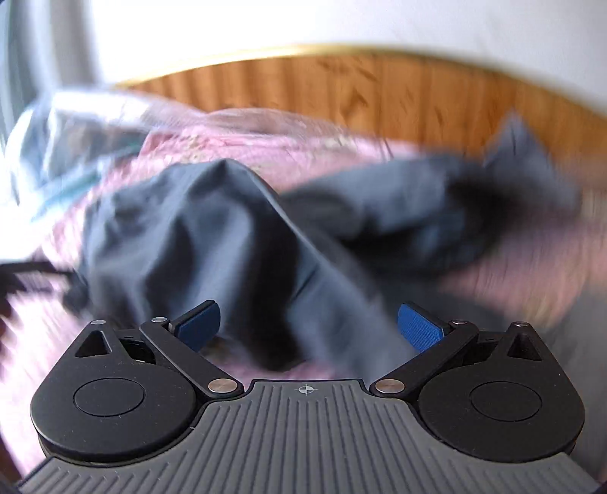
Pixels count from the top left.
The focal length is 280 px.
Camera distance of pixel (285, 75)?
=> 51.1 centimetres
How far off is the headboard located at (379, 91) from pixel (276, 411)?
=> 60.6 centimetres
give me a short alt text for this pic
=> Robot gripper facing a bed with crumpled grey fabric on it.
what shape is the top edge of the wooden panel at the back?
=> It's a gentle curve, arching up in the middle.
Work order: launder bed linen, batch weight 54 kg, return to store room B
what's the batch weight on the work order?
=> The batch weight is 54 kg.
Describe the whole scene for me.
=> A black and grey gripper with blue pads is in front of a bed. Rumpled grey fabric lies over a pink patterned cover, with clear plastic off to the left. A wooden headboard and a pale wall are behind it, and the background is blurry.
